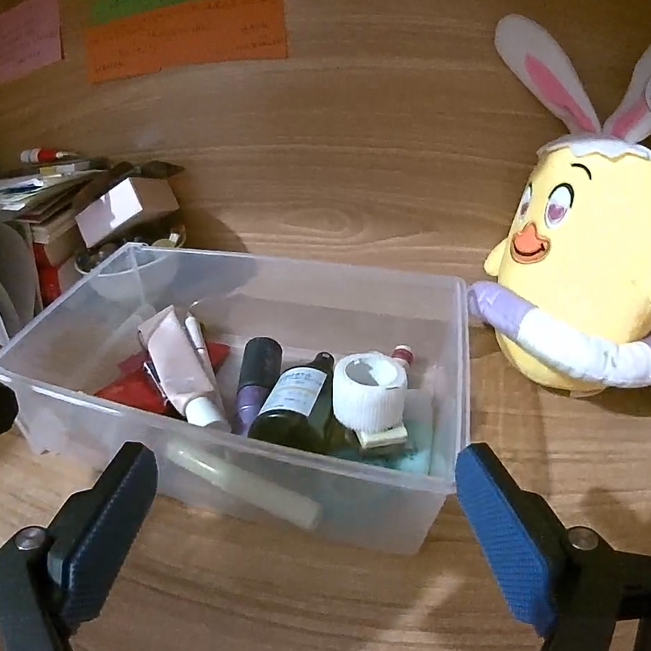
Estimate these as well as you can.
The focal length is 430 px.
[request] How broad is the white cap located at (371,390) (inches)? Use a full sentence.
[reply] For the white cap located at (371,390), the width is 1.4in.
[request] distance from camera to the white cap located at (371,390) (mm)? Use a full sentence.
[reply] The distance between the lens and the white cap located at (371,390) is 209mm.
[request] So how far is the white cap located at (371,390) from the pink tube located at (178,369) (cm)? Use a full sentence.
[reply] The distance separating the white cap located at (371,390) and the pink tube located at (178,369) is roughly 13.3cm.
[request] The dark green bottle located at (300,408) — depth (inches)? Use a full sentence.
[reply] The dark green bottle located at (300,408) lies at roughly 8.6in from the camera.
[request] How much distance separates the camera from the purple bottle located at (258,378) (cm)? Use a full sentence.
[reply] The purple bottle located at (258,378) lies at roughly 26.6cm from the camera.
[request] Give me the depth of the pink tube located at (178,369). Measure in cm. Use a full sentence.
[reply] In camera coordinates, the pink tube located at (178,369) has a depth of 27.6cm.
